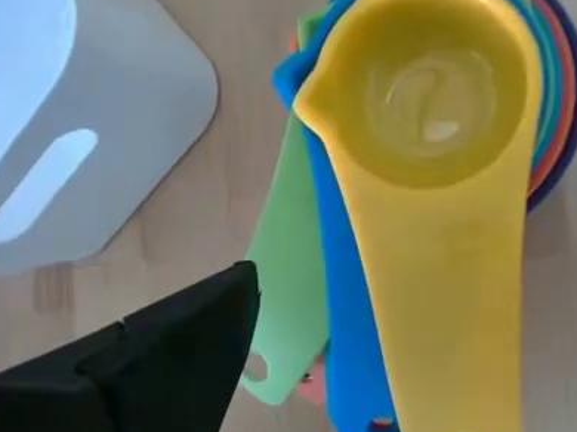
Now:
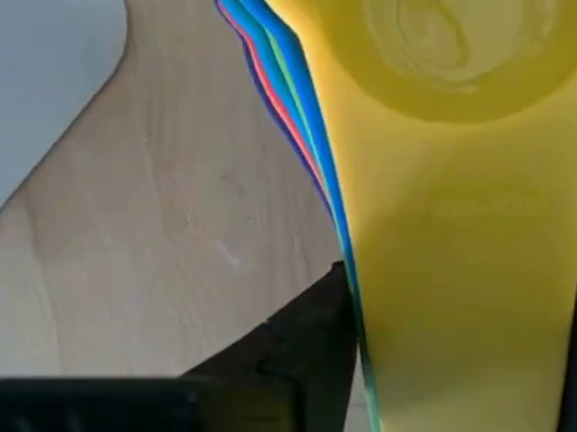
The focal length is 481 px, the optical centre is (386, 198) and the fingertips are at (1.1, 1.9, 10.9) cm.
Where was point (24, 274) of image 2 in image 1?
[134, 270]
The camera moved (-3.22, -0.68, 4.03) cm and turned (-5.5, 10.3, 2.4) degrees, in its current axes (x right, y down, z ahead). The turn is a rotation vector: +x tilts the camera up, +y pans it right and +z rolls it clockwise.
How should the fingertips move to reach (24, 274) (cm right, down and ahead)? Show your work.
In image 1: (134, 270)
Lens distortion: small
With the camera's turn undone = (134, 270) rotated by (5.5, -10.3, -2.4) degrees = (18, 243)
Disparity in y = 243 - 274 = -31 px
Pixels from centre = 243 - 198 = 45 px
Depth = (focal length · move down - pixels from centre · move ahead) / disparity = (481 · (-0.68) - 45 · 4.03) / (-31) = (-327.08 - 181.35) / (-31) = -508.43 / (-31) = 16.4 cm
Right of the camera ≈ -12.5 cm
Down from the camera ≈ 2.6 cm
Offset = (right, down, depth) - fingertips = (-12.5, 2.6, 16.4) - (1.1, 1.9, 10.9) = (-13.6, 0.7, 5.5) cm
Between the fingers? no
